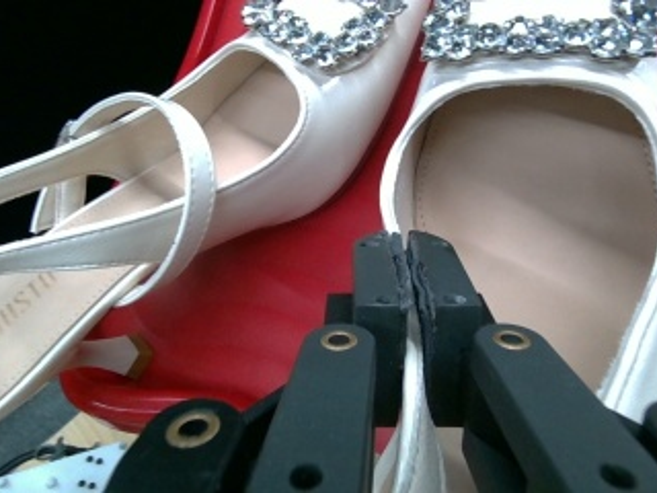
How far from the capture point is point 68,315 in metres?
0.152

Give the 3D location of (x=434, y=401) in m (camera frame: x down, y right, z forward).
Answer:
(0.029, 0.020, 0.081)

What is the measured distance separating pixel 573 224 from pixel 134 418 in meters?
0.178

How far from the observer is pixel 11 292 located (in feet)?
0.525

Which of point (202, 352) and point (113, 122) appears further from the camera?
point (202, 352)

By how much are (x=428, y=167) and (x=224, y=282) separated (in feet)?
0.327

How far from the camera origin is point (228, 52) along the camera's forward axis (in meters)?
0.170

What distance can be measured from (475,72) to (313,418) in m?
0.096

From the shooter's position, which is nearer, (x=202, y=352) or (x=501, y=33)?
(x=501, y=33)

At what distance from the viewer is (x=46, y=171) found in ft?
0.520

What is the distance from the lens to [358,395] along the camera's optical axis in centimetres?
6.0

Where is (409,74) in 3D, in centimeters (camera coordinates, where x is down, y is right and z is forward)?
(-6.5, 3.1, 16.8)

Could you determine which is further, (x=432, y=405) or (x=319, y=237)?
(x=319, y=237)

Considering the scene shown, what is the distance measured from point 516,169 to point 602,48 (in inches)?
2.00

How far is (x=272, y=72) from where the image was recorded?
181 millimetres

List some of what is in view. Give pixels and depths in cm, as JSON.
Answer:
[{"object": "white shoes", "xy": [547, 196], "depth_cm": 13.4}]

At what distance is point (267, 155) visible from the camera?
176 millimetres

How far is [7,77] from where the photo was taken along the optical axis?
1.394 feet
